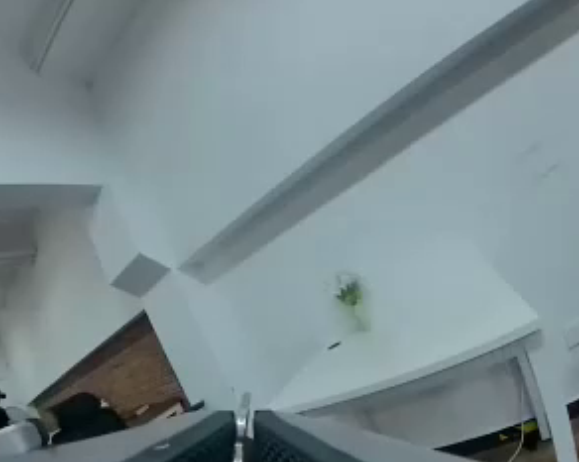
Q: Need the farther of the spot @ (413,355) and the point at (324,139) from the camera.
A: The farther one is the point at (324,139).
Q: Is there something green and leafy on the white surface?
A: Yes, there is a small green plant on it.
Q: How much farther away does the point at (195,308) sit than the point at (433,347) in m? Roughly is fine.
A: 0.9 metres more distance.
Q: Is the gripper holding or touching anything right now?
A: No, the gripper doesn't appear to be holding or touching anything.
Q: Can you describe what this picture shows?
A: A tilted view of a pale-walled room shows a white table with a green plant in a clear vase and a small dark object on it, a long ledge or beam along the wall, a patch of brown brick at the lower left, and part of a gripper at the bottom edge.
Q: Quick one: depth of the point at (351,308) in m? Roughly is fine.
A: Looks like 1.3 metres.
